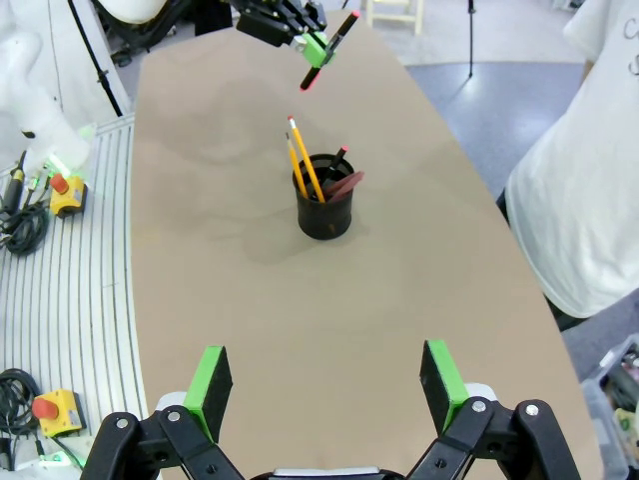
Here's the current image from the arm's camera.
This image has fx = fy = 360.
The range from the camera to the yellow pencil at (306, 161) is 46 cm.
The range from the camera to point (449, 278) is 50 cm.
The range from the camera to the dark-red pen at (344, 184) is 46 cm.
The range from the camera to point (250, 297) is 50 cm.
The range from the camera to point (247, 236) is 54 cm.
